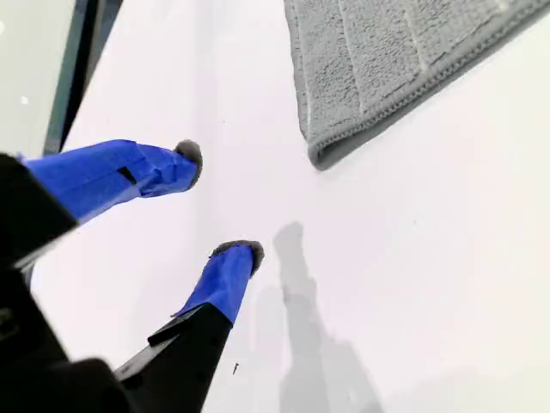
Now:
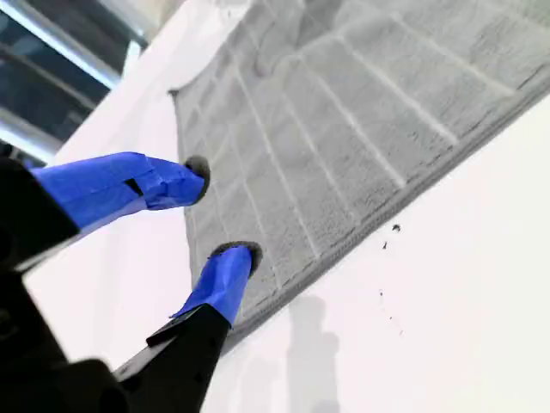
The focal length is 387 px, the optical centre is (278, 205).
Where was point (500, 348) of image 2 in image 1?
out of view
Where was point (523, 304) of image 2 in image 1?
out of view
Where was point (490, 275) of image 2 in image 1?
out of view
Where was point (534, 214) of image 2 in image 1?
out of view
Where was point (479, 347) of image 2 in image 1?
out of view
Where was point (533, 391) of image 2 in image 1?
out of view
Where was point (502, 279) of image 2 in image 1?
out of view
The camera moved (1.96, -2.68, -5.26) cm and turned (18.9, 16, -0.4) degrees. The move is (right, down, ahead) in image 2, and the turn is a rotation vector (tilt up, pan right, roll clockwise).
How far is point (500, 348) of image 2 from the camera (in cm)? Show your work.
In image 1: out of view, so can't triangulate
Depth ≈ 11.8 cm
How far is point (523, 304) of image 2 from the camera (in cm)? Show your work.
In image 1: out of view, so can't triangulate
Depth ≈ 11.8 cm
